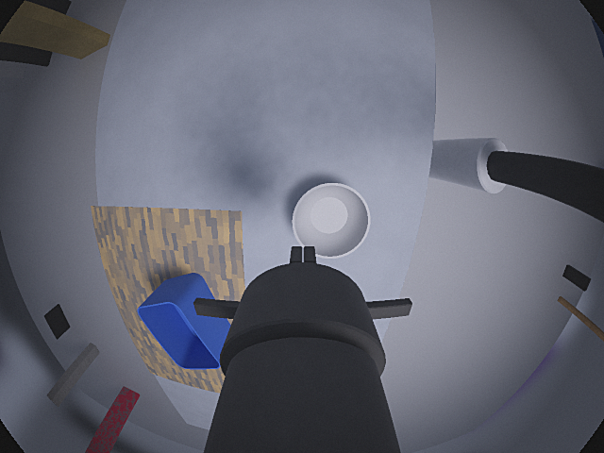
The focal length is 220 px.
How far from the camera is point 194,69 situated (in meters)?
0.233

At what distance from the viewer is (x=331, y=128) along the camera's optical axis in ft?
0.857

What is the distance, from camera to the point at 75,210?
94.9 cm

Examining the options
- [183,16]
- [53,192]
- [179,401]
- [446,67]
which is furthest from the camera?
[53,192]

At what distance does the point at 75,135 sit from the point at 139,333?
1.412 m

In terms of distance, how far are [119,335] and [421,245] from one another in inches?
90.73

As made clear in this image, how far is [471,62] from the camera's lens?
0.687 m

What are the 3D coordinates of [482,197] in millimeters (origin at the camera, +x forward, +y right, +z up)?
(905, 961, 153)

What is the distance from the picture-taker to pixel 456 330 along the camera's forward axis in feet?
3.883

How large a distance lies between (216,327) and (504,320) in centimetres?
212.1

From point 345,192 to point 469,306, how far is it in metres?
1.470

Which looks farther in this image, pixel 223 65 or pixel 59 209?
pixel 59 209

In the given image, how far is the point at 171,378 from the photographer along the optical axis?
0.437 meters

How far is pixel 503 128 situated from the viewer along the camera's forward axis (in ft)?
2.566

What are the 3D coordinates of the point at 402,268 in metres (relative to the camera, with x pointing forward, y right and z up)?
(0.319, 0.157, -0.066)

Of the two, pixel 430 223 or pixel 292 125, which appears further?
pixel 430 223

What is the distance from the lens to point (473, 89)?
28.95 inches
